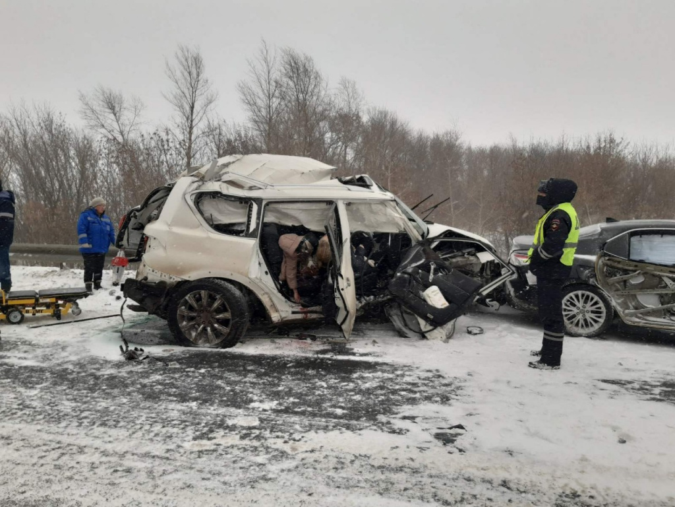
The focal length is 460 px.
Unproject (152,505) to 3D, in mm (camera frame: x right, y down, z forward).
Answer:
(-940, 1279, 2322)

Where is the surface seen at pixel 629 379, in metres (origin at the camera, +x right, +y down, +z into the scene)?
(2.67, 1.15, 4.19)

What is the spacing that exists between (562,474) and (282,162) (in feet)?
14.1

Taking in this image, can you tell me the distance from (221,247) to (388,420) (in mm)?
2600

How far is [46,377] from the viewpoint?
408cm

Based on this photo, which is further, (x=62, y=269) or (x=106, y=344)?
(x=62, y=269)

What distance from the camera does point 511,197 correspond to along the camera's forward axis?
2198 centimetres

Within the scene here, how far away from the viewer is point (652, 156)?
28.4 m

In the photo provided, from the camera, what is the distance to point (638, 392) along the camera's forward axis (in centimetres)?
386

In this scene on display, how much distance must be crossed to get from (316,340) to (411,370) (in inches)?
52.5

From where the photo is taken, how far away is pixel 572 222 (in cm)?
438

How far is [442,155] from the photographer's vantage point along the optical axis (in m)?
38.2

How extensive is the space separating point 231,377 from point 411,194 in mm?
17653

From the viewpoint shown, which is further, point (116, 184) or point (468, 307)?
point (116, 184)

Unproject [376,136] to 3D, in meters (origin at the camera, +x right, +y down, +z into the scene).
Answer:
(2.27, -6.86, 26.92)

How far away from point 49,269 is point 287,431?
894 cm

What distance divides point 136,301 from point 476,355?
3715 mm

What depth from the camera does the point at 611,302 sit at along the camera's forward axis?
5.48 metres

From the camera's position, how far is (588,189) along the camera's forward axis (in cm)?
1992

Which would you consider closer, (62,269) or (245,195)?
(245,195)

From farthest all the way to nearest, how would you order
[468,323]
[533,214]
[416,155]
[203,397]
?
[416,155]
[533,214]
[468,323]
[203,397]

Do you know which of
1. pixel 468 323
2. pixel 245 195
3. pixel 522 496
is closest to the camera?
pixel 522 496

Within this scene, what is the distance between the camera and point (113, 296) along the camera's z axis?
7520 millimetres
